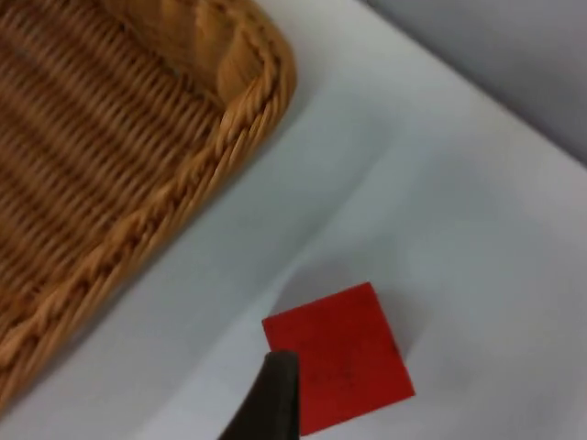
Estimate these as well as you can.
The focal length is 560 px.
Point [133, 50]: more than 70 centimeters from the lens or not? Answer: no
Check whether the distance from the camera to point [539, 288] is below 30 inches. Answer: yes
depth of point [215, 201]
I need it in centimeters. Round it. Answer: approximately 29 centimeters
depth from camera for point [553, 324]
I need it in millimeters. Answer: approximately 283 millimeters
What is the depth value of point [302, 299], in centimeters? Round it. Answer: approximately 28 centimeters
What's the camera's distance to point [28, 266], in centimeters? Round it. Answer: approximately 28 centimeters
